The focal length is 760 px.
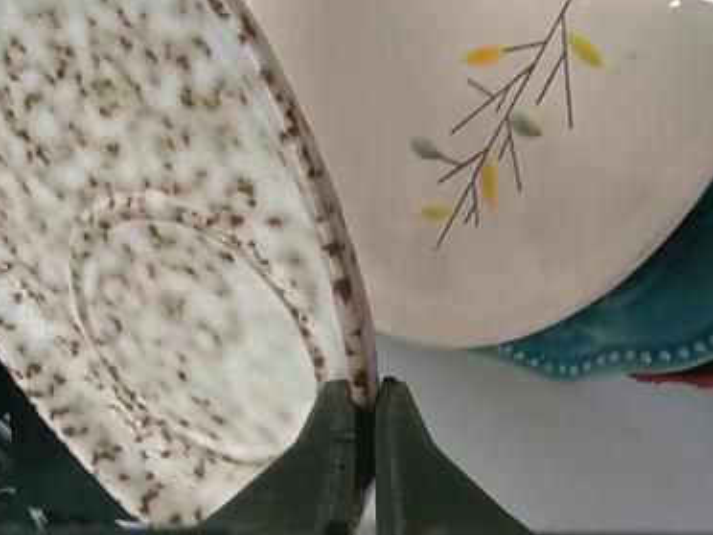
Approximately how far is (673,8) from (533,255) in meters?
0.070

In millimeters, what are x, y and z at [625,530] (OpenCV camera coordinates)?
(112, 109, 304)

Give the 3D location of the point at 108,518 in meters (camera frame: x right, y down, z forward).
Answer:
(-0.122, 0.124, 0.367)

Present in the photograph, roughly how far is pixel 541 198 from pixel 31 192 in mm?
127

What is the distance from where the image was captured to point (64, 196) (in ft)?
0.516

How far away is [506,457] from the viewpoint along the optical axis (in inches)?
13.05

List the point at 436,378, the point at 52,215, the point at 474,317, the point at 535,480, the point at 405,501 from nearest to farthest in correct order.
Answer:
1. the point at 405,501
2. the point at 52,215
3. the point at 474,317
4. the point at 535,480
5. the point at 436,378

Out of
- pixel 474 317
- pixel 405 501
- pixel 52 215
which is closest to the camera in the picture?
pixel 405 501

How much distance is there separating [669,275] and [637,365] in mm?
25

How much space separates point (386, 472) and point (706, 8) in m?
0.133

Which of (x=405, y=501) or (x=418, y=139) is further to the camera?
(x=418, y=139)

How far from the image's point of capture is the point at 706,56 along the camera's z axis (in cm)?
16.8

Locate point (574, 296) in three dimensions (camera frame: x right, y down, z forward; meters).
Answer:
(0.057, 0.008, 0.195)

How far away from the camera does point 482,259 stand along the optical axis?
0.726 feet

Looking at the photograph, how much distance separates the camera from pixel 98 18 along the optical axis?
5.19 inches

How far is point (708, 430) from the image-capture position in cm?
27.7

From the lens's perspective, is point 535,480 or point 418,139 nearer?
point 418,139

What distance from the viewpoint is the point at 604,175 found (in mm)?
189

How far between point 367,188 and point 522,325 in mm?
76

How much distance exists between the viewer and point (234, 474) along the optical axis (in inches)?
6.90

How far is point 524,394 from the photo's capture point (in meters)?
0.320

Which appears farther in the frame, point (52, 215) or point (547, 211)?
point (547, 211)

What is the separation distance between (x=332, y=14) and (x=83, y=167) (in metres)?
0.132
